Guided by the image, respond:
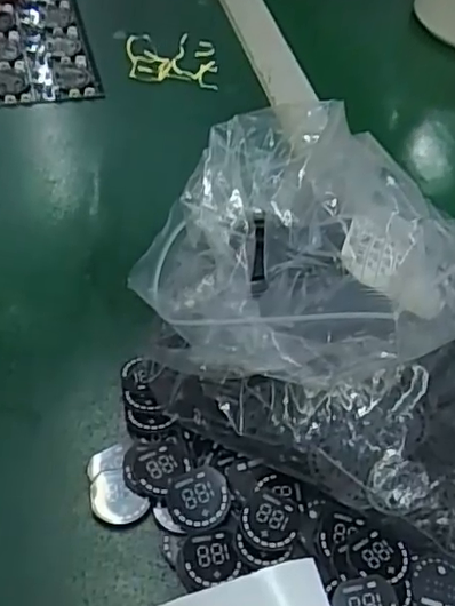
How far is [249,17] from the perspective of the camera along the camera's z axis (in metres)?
0.642

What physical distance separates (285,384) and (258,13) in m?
0.444

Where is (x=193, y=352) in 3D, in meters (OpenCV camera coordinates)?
(-0.017, 0.026, 0.334)

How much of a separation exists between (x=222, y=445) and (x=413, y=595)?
0.120 m

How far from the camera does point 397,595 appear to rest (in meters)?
0.299

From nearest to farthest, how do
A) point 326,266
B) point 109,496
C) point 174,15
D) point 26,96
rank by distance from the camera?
point 326,266 < point 109,496 < point 26,96 < point 174,15

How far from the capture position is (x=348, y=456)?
317 millimetres

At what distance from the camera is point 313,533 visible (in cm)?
32.2

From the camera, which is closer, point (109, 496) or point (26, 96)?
point (109, 496)

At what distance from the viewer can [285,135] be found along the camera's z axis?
39.1cm

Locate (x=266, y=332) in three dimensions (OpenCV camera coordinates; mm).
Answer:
(18, 14, 302)

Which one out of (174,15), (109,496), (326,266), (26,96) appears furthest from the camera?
(174,15)

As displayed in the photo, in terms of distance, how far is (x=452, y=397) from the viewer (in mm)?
325

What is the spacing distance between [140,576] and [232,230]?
20.0 cm

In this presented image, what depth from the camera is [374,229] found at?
0.313 meters

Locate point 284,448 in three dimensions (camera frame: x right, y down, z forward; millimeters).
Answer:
(28, 73, 321)

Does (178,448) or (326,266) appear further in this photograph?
(178,448)

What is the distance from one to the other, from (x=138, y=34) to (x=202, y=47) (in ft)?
0.179

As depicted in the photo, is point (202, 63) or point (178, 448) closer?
point (178, 448)

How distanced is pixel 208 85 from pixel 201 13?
4.57 inches

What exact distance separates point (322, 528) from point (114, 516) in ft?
0.347

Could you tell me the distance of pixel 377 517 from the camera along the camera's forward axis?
1.060 ft

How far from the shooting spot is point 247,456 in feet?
1.125
